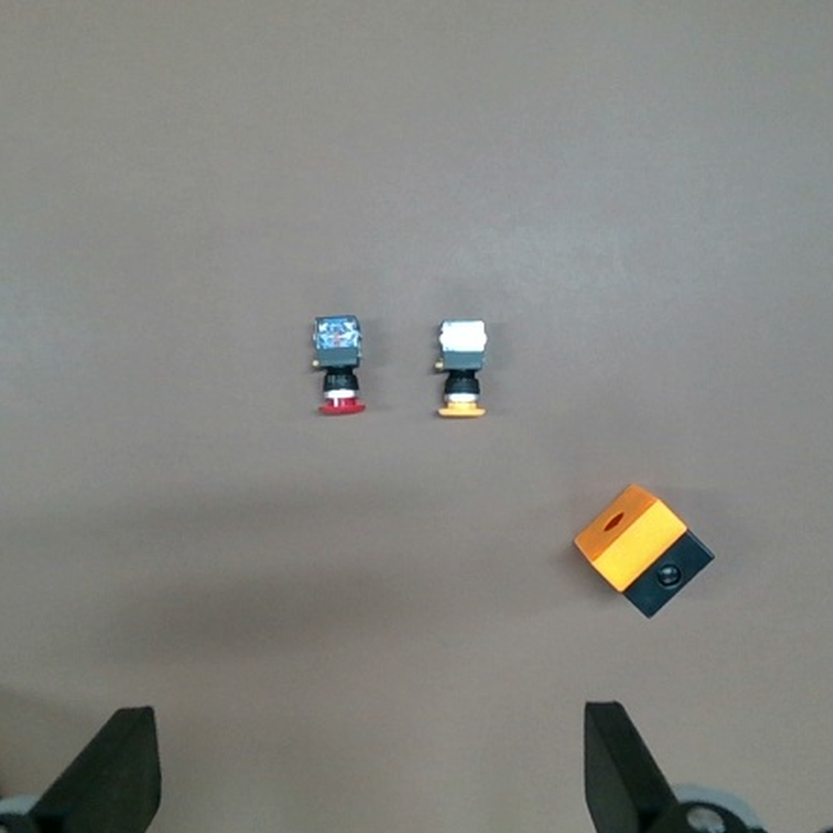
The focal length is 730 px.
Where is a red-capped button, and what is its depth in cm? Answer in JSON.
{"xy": [340, 363], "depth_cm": 58.1}
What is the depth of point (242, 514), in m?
0.63
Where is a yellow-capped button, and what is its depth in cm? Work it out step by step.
Pixel: (466, 363)
Opposite edges: (459, 417), (462, 320)
Apparent span = sqrt((462 - 459)^2 + (417 - 320)^2) = 97 px
Physical span ≈ 7.8 cm
Depth = focal length * physical span / apparent span = 730 * 7.8 / 97 = 58.7 cm
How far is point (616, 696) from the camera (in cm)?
64.7
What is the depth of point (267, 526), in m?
0.63
